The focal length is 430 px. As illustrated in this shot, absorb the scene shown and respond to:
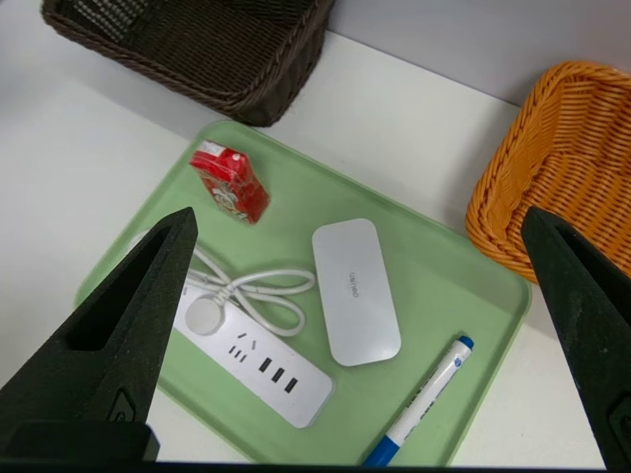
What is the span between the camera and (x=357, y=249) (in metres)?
0.390

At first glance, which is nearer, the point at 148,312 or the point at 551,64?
the point at 148,312

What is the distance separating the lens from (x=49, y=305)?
1.475ft

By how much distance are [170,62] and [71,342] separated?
521 mm

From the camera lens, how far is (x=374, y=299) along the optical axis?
376 millimetres

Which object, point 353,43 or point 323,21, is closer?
point 323,21

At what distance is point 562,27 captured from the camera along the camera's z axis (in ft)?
1.146

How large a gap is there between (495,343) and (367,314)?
116 millimetres

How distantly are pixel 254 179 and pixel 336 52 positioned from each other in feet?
0.720

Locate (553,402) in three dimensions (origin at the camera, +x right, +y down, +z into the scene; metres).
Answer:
(0.199, 0.139, 0.351)

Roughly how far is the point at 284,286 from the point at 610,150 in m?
0.332

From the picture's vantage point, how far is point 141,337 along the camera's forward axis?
8.3cm

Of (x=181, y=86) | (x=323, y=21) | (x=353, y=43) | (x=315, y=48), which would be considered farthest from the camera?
(x=353, y=43)

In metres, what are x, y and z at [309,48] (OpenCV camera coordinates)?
(-0.006, -0.192, 0.438)

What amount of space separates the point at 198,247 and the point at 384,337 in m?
0.211

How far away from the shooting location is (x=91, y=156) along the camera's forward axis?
50.9 cm

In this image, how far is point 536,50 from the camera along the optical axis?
1.253ft

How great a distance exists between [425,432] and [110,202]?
1.320 feet

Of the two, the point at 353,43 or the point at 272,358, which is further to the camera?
the point at 353,43

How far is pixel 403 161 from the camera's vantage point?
0.448 m

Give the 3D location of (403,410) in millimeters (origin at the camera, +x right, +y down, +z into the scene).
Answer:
(74, 147, 356)

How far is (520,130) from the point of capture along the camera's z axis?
345 millimetres

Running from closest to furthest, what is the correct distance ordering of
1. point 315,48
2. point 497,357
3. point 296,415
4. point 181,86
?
point 296,415
point 497,357
point 181,86
point 315,48
